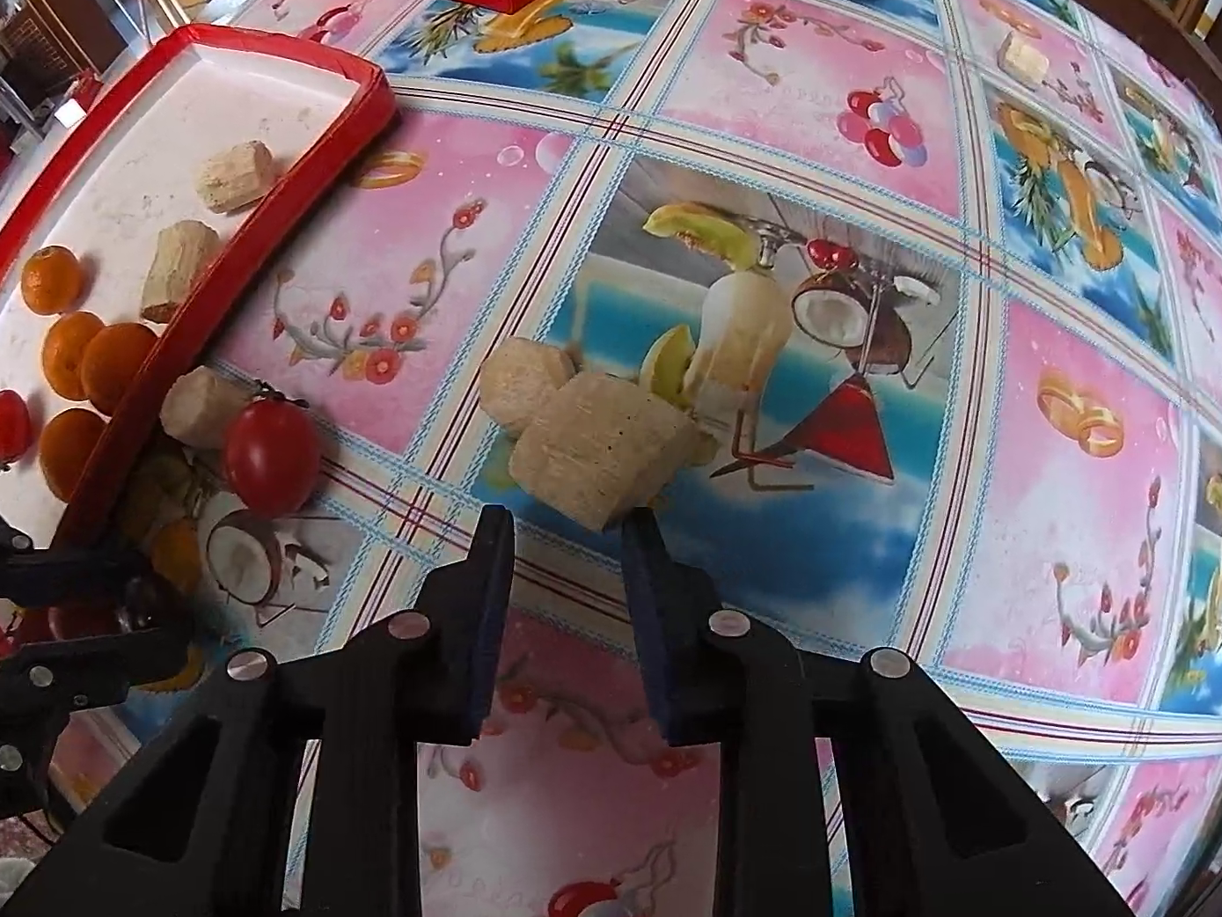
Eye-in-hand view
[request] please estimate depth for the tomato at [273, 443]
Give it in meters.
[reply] Depth: 0.132 m.
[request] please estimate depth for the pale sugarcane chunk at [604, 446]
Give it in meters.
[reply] Depth: 0.117 m.
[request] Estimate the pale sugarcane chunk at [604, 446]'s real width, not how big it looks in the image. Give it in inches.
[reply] Best guess: 1.3 in.
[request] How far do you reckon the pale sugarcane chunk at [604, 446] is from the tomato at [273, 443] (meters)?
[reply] roughly 0.089 m
